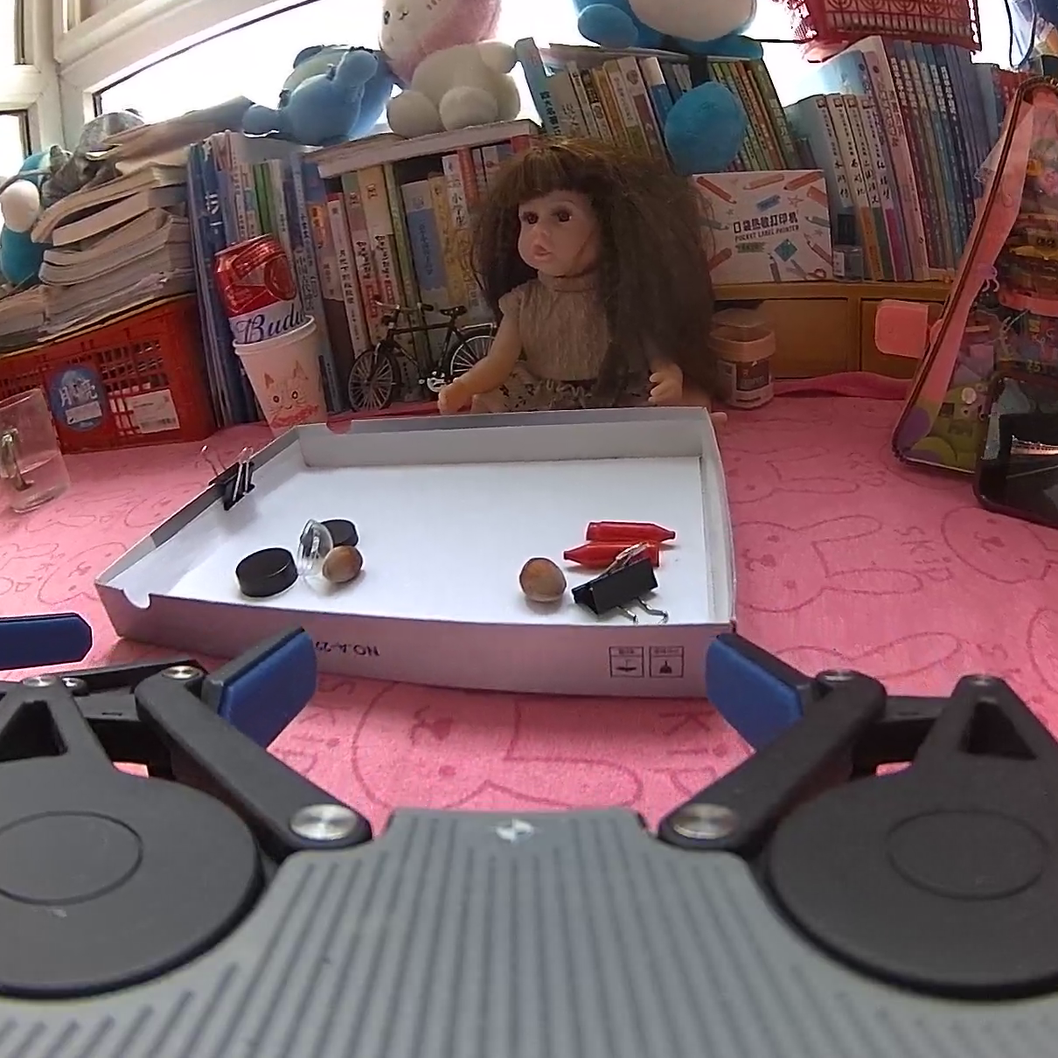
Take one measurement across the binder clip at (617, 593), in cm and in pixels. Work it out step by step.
Actual span ≈ 3.6 cm
Endpoints: (582, 605), (656, 581)
Span in the image = √((656 - 582)² + (605 - 581)²) = 78 px
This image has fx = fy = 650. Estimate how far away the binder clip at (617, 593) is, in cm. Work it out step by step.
Depth = focal length × actual span / span in the image = 650 × 3.6 / 78 = 30.0 cm
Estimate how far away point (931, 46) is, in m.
0.414
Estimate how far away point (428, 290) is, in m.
0.606
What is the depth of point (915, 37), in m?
0.421
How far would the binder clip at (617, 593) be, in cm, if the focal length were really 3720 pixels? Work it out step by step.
Depth = focal length × actual span / span in the image = 3720 × 3.6 / 78 = 171.7 cm
